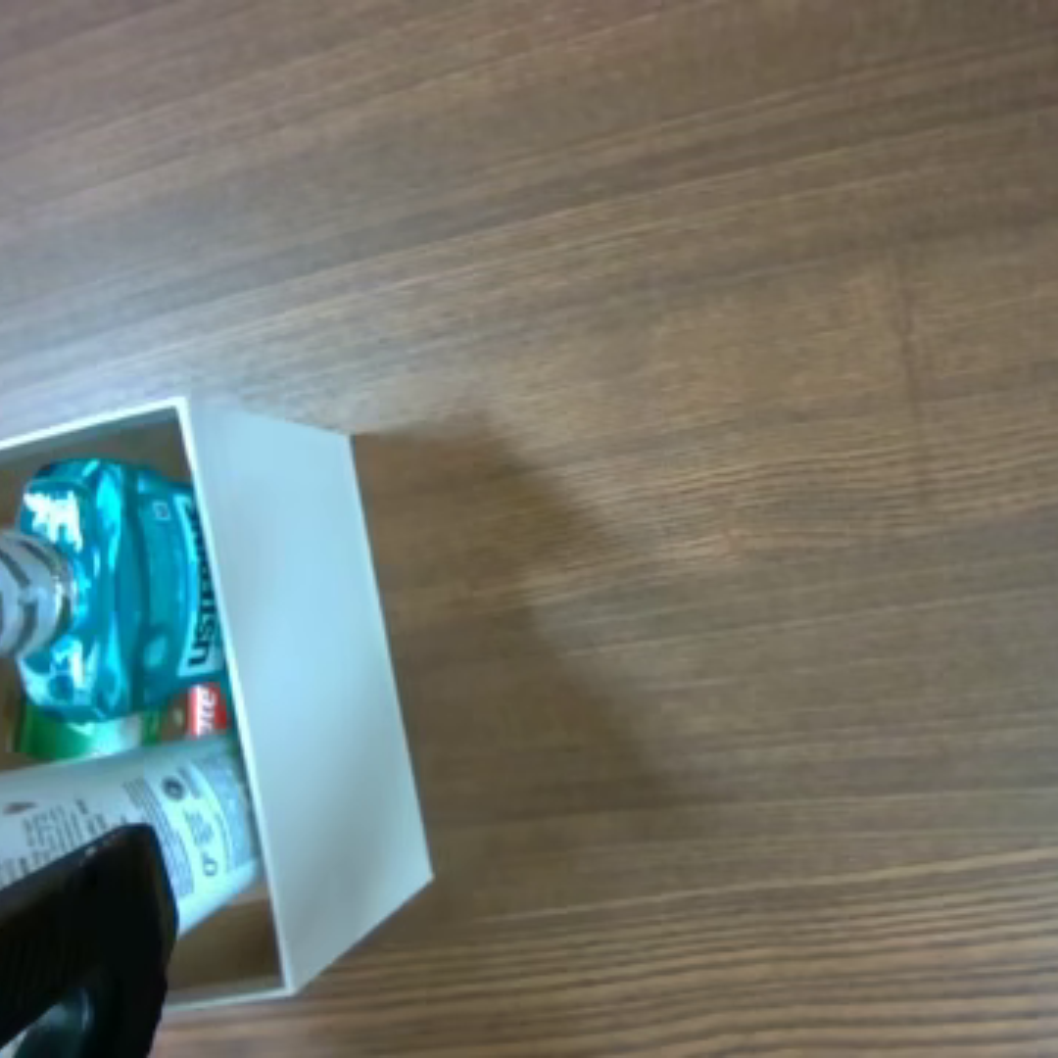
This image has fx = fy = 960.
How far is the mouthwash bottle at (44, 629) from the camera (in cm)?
26.6
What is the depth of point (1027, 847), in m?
0.341
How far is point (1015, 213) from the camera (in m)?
0.349
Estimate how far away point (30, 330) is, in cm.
42.5
